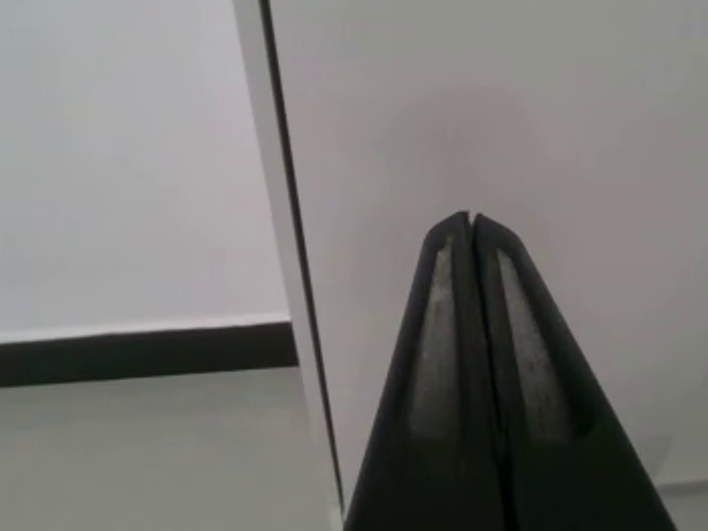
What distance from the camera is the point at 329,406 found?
41.6 cm

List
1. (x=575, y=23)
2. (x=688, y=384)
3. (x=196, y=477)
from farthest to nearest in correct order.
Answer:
1. (x=196, y=477)
2. (x=688, y=384)
3. (x=575, y=23)

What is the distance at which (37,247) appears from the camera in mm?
743

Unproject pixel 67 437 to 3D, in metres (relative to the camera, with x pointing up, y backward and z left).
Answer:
(-0.205, -0.820, 0.339)

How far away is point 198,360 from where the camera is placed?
2.791 ft

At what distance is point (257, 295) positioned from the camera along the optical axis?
797mm

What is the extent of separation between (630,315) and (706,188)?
0.309 ft

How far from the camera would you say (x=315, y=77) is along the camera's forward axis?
0.883ft

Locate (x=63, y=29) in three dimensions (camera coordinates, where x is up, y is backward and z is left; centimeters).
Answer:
(19.9, -58.0, 24.4)

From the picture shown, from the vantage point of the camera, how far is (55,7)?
56.9cm

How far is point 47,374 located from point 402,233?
26.85 inches

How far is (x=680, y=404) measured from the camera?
453 mm

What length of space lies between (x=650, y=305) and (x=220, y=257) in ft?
1.63

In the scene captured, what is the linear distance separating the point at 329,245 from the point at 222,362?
562 mm

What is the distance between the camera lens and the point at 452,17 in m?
0.26

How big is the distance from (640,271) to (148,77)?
1.512 feet

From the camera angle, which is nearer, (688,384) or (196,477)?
(688,384)

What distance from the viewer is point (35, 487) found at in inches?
30.68

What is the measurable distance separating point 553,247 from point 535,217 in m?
0.03

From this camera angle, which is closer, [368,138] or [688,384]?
[368,138]

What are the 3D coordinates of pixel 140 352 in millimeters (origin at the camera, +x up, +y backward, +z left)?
(-107, -840, 261)

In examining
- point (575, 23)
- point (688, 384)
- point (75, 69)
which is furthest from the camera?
point (75, 69)
